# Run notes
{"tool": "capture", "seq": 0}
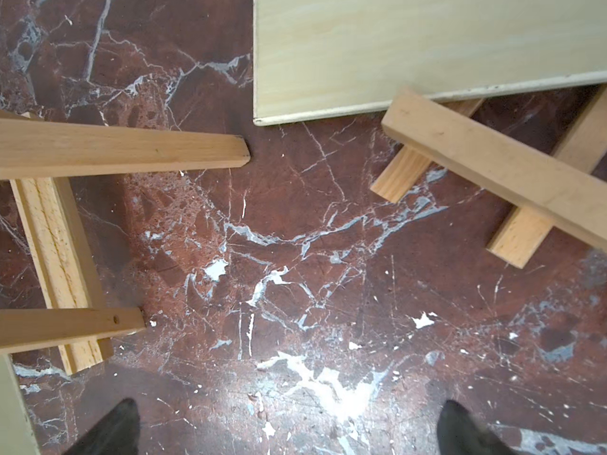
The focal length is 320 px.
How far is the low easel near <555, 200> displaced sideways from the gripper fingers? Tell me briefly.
For the low easel near <555, 200>: 12.5 cm to the right.
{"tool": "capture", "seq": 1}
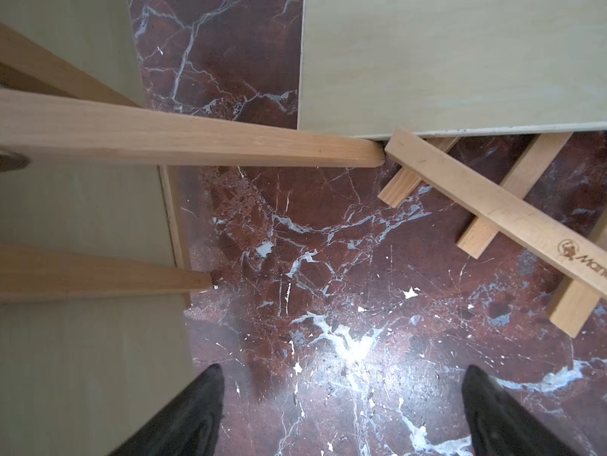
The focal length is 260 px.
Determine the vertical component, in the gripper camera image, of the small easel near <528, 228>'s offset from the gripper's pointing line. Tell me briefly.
Roughly 1.3 cm up.
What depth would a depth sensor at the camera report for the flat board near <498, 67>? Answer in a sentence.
It's about 18.7 cm away.
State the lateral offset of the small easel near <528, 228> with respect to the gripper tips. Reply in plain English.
12.2 cm to the right to line up with the small easel near <528, 228>.
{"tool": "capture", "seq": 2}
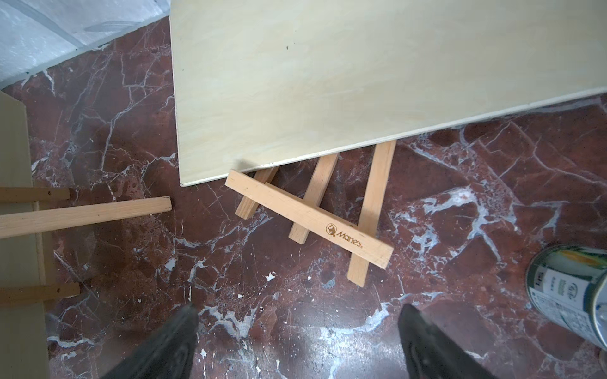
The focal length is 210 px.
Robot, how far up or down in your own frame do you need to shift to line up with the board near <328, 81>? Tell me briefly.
Target offset 8.3 cm up.
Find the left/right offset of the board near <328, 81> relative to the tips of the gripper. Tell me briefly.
Just about 3.3 cm to the right.
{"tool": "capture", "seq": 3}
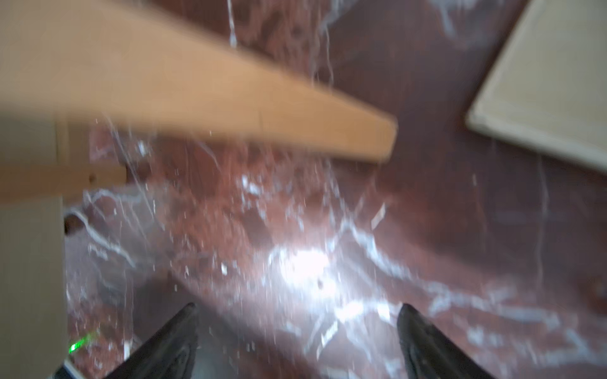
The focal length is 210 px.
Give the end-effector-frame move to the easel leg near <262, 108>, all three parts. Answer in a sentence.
You'd move 1.0 cm to the left, 8.0 cm up and 0.0 cm forward.
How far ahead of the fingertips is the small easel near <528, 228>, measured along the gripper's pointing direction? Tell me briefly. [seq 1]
The small easel near <528, 228>: 8.9 cm.
